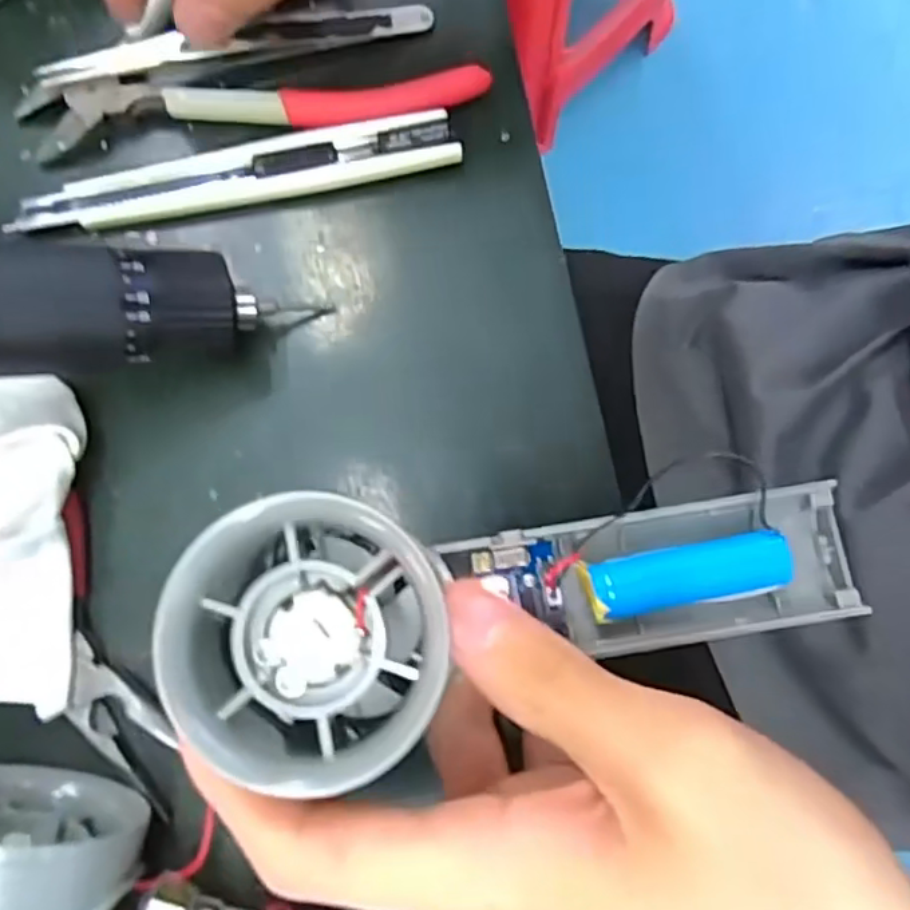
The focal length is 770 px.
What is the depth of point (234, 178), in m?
0.25
